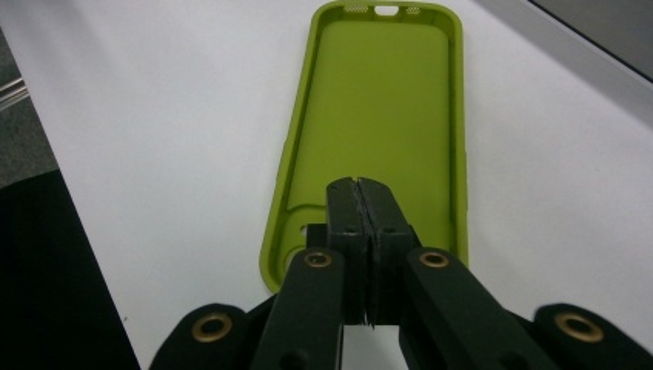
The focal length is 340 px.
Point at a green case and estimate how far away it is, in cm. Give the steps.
Position in the image: (378, 127)
Edge pixels: (285, 147), (464, 147)
Apparent span = 464 - 285 = 179 px
Actual span ≈ 7.8 cm
Depth = focal length * actual span / apparent span = 340 * 7.8 / 179 = 14.8 cm
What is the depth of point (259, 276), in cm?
13.5
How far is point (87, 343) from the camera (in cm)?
20.5
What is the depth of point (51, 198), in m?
0.261
